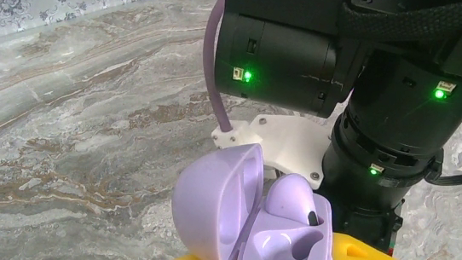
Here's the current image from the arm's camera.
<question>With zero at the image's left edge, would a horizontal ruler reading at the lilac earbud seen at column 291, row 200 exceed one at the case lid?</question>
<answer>yes</answer>
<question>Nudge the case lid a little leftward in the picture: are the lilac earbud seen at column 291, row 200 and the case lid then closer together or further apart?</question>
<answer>further apart</answer>
